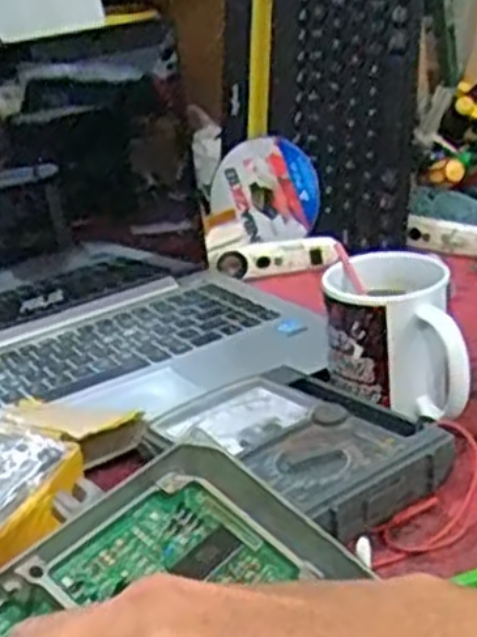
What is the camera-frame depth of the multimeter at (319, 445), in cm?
59.5
